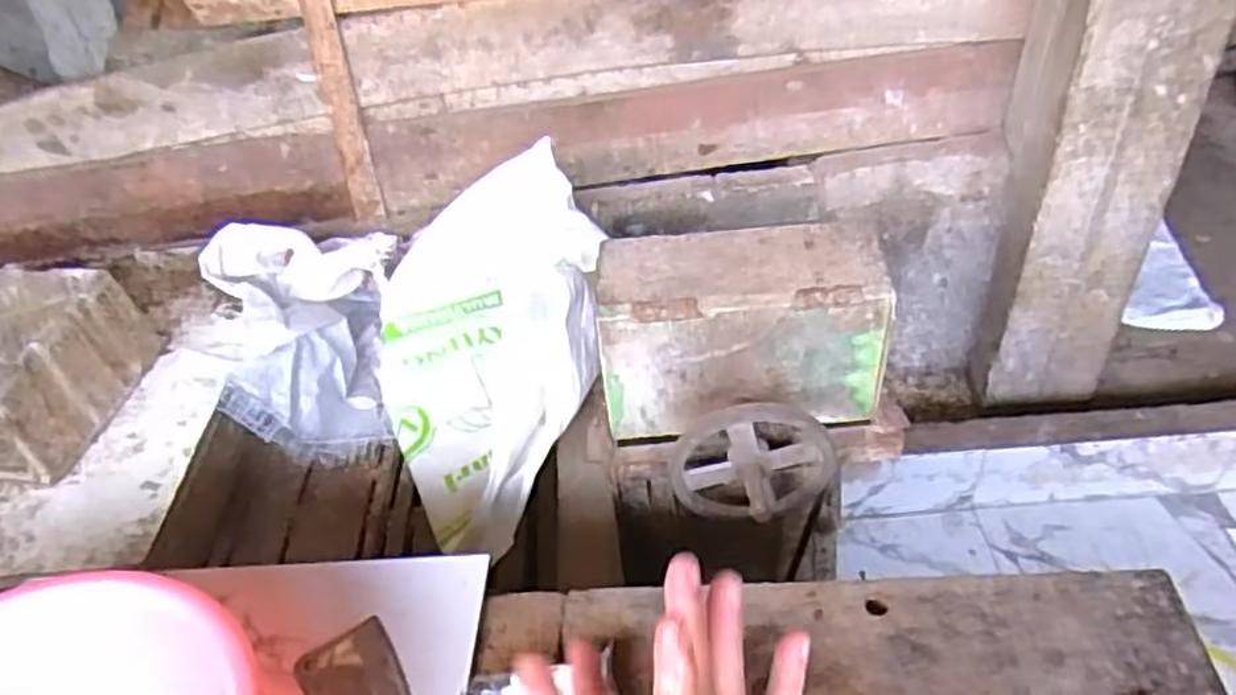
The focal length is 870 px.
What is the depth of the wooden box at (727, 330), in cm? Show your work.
Endpoints: (597, 327), (890, 327)
Physical size ≈ 38.0 cm
Size in the image = 890 - 597 = 293 px
Distance = focal length * physical size / size in the image = 870 * 38.0 / 293 = 112.8 cm
